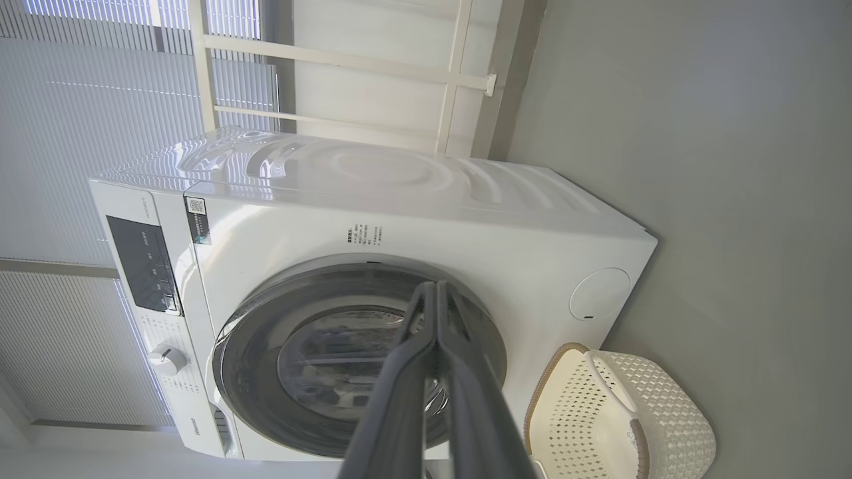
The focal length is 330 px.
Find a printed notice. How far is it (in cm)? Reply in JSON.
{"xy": [365, 233], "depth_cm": 42.8}
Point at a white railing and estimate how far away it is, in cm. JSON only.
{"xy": [450, 77], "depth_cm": 105.1}
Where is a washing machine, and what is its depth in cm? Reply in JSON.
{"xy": [282, 231], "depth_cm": 41.5}
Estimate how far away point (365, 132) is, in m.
1.138
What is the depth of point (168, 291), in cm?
44.7
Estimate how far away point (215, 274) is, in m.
0.437
